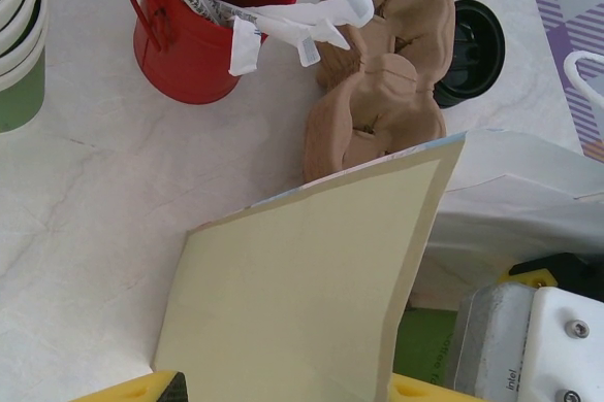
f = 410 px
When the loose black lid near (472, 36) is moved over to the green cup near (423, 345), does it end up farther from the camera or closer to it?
closer
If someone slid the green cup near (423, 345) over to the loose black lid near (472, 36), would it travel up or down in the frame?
up
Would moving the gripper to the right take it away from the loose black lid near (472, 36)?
no
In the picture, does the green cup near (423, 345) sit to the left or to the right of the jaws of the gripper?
right
